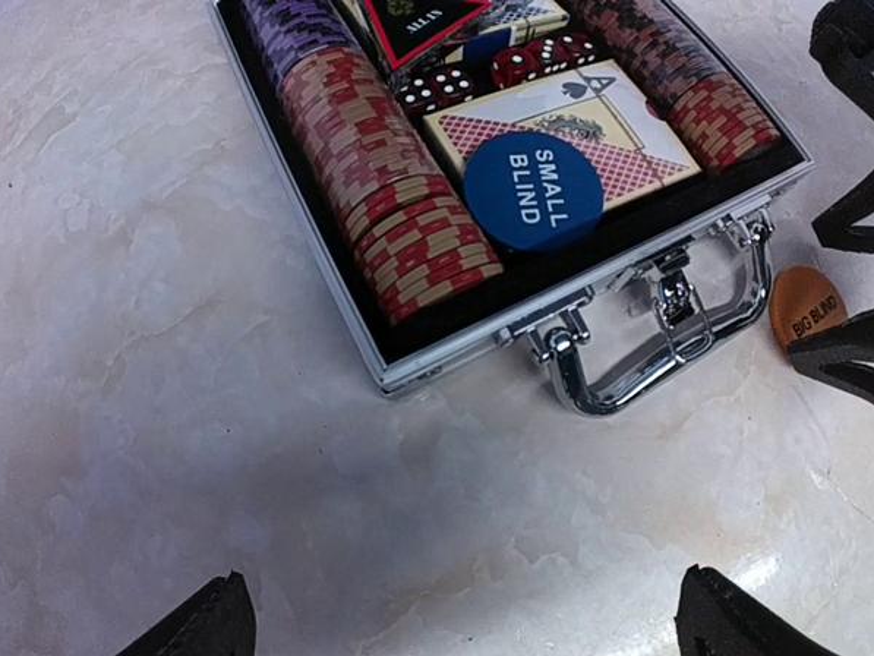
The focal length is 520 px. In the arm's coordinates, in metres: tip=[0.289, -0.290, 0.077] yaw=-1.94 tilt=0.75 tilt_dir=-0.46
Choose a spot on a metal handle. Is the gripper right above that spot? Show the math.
Metal handle: at (687, 337)
Going straight down, the gripper lands at: (445, 566)
Gap right in the picture ~ 0.086 m
Gap up in the picture ~ 0.074 m
Picture right, in the arm's axes = (cos(yaw), sin(yaw)) = (cos(-1.94), sin(-1.94)) = (-0.361, -0.933)
Picture up, in the arm's axes = (-sin(yaw), cos(yaw)) = (0.933, -0.361)
Move = gap right * picture right + gap up * picture up = 0.086 * (-0.361, -0.933) + 0.074 * (0.933, -0.361) = (0.038, -0.107) m
Goal = tip + move = (0.289, -0.290) + (0.038, -0.107) = (0.327, -0.397) m
Length of the move = sqrt(0.038**2 + (-0.107)**2) = 0.114 m
Lined up (within 0.02 m)? 0.114 >= 0.02, so no
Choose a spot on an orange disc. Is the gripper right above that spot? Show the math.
Orange disc: at (808, 306)
Going straight down, the gripper lands at: (445, 566)
Gap right in the picture ~ 0.158 m
Gap up in the picture ~ 0.091 m
Picture right, in the arm's axes = (cos(yaw), sin(yaw)) = (cos(-1.94), sin(-1.94)) = (-0.361, -0.933)
Picture up, in the arm's axes = (-sin(yaw), cos(yaw)) = (0.933, -0.361)
Move = gap right * picture right + gap up * picture up = 0.158 * (-0.361, -0.933) + 0.091 * (0.933, -0.361) = (0.028, -0.180) m
Goal = tip + move = (0.289, -0.290) + (0.028, -0.180) = (0.317, -0.470) m
Length of the move = sqrt(0.028**2 + (-0.180)**2) = 0.182 m
Lined up (within 0.02 m)? 0.182 >= 0.02, so no
